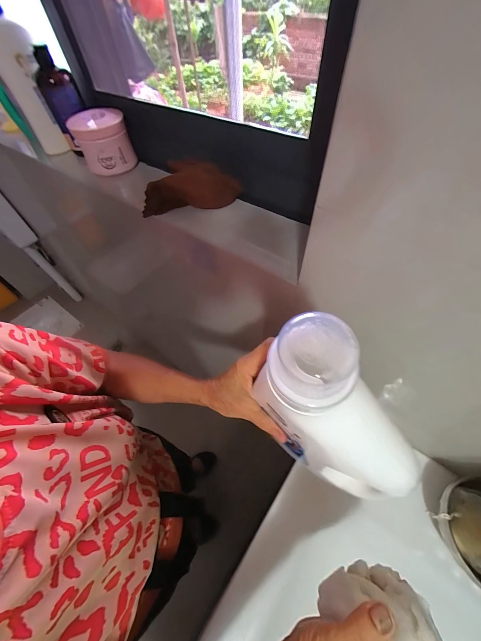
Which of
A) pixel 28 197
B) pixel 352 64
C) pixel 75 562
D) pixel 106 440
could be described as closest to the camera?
pixel 352 64

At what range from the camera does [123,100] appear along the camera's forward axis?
474mm

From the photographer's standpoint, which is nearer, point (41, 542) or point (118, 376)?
point (41, 542)

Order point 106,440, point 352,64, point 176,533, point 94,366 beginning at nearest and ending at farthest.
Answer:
point 352,64 → point 106,440 → point 94,366 → point 176,533

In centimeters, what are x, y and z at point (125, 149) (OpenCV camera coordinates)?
(-22.7, -33.8, 49.0)

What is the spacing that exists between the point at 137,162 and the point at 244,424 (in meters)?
1.028

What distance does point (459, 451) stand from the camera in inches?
15.02

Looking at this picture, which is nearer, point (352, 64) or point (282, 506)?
point (352, 64)

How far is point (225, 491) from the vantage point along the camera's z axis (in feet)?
3.364

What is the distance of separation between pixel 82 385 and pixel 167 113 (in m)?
0.469

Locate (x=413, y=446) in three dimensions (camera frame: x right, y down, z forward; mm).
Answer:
(291, 212, 417)

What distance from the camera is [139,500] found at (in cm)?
30.2

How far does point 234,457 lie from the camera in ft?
3.547

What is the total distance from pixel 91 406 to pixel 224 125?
45.4 centimetres

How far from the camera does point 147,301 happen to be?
1.833 meters

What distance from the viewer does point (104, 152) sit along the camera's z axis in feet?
1.553

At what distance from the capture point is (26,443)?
20.5 cm

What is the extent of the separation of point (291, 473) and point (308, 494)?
38mm

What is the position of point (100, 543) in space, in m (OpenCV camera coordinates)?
(-0.125, 0.199, 0.221)

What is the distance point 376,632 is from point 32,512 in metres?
0.262

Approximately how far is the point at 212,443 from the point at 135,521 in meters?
0.915

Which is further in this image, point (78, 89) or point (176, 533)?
point (78, 89)

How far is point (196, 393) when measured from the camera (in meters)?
0.314
